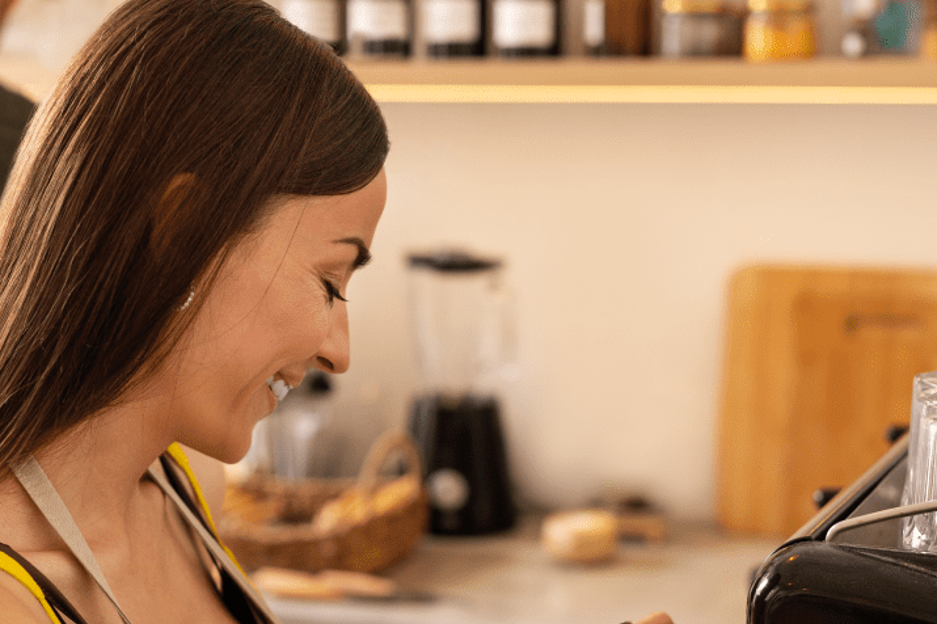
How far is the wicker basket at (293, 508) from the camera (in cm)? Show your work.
Opposite edges: (222, 538), (421, 477)
Real size ~ 34.2 cm
Apparent size = sqrt((421 - 222)**2 + (538 - 477)**2) = 208 px
Focal length ~ 1290 px
Depth = focal length * real size / apparent size = 1290 * 34.2 / 208 = 212.1 cm
